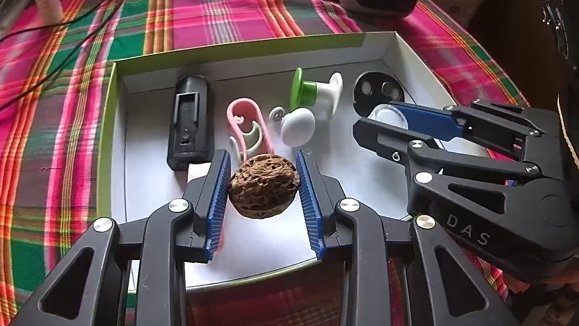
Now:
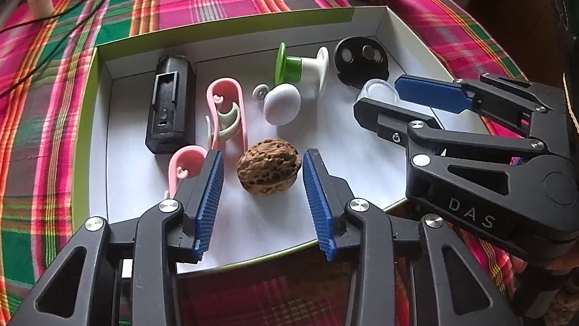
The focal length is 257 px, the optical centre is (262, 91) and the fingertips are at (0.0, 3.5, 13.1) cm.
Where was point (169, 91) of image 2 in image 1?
[191, 111]
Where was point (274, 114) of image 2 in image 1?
[290, 136]
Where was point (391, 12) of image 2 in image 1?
[399, 38]
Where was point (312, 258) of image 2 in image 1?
[320, 275]
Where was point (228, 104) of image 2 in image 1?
[248, 125]
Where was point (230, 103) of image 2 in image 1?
[249, 123]
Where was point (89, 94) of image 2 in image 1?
[109, 109]
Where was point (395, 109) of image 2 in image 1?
[395, 129]
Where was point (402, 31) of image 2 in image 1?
[409, 57]
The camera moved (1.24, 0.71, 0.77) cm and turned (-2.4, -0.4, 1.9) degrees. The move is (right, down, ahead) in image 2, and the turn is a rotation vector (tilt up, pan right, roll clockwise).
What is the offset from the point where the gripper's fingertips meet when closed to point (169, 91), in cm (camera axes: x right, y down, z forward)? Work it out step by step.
In image 1: (191, 111)
Lens distortion: small
With the camera's turn undone = (191, 111) rotated by (2.4, 0.4, -1.9) degrees = (194, 102)
Parallax in x = 194 - 169 = 25 px
Pixels from centre = 194 - 262 = -68 px
Depth = (focal length * move right - pixels from centre * move ahead) / parallax = (257 * 1.24 - (-68) * 0.77) / 25 = (318.68 - (-52.36)) / 25 = 371.04 / 25 = 14.8 cm
Right of the camera ~ -5.6 cm
Down from the camera ~ 0.0 cm
Offset = (right, down, depth) - fingertips = (-5.6, 0.0, 14.8) - (0.0, 3.5, 13.1) = (-5.6, -3.5, 1.7) cm
Would closing now pinch that exact spot? no
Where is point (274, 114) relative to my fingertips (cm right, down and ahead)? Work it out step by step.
In image 1: (290, 136)
Lens distortion: small
With the camera's turn undone = (290, 136) rotated by (2.4, 0.4, -1.9) degrees = (293, 124)
Parallax in x = 293 - 274 = 19 px
Pixels from centre = 293 - 262 = 31 px
Depth = (focal length * move right - pixels from centre * move ahead) / parallax = (257 * 1.24 - 31 * 0.77) / 19 = (318.68 - 23.87) / 19 = 294.81 / 19 = 15.5 cm
Right of the camera = (x - centre x) * depth / focal length = (274 - 262) * 15.5 / 257 = 0.7 cm
Down from the camera = (y - centre y) * depth / focal length = (114 - 91) * 15.5 / 257 = 1.4 cm
Offset = (right, down, depth) - fingertips = (0.7, 1.4, 15.5) - (0.0, 3.5, 13.1) = (0.7, -2.1, 2.4) cm
Would closing now pinch that exact spot? no
